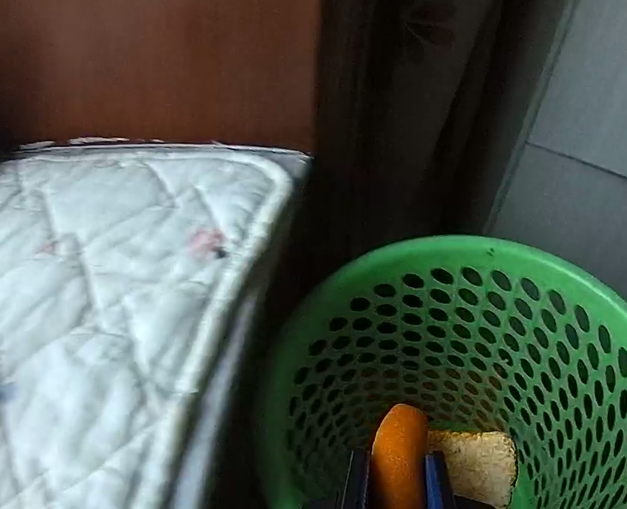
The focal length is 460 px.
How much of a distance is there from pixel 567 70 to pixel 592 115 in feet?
0.21

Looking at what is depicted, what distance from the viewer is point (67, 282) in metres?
0.23

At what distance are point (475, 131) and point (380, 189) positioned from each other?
17.7 cm

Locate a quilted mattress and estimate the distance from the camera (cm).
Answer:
(56, 304), 22.4 cm

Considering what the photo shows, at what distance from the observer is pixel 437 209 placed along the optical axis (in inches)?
29.75

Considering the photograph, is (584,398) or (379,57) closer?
(584,398)

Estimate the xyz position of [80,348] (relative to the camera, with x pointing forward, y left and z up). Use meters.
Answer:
(0.203, 0.115, -0.040)

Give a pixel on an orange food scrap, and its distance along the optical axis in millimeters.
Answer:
[396, 458], 102 millimeters

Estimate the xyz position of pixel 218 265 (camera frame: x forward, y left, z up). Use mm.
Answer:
(237, 49, -4)

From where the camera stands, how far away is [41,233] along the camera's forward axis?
0.27m

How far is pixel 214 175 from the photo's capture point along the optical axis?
0.30m

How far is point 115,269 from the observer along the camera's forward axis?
24.0 cm

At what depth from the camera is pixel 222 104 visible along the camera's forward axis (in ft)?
1.01

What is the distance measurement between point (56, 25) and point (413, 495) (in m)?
0.37

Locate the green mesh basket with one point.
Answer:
(544, 266)

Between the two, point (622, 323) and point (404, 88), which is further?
point (404, 88)

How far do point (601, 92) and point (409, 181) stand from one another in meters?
0.33

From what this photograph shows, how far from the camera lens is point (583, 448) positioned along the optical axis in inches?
12.04

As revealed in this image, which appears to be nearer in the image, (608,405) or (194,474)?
(194,474)

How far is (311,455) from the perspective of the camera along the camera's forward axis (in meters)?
0.30
